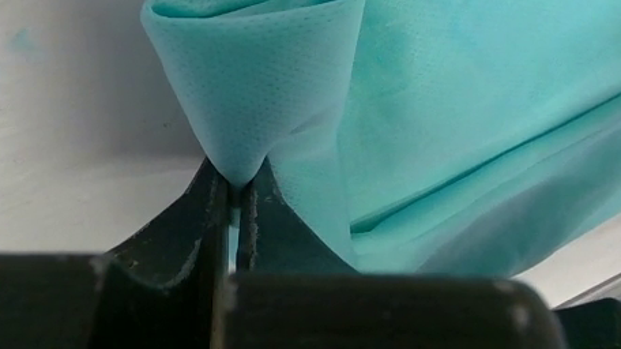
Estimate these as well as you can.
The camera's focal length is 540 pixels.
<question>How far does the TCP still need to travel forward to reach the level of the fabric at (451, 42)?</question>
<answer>About 2.4 centimeters.</answer>
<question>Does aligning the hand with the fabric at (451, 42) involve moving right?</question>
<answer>yes</answer>
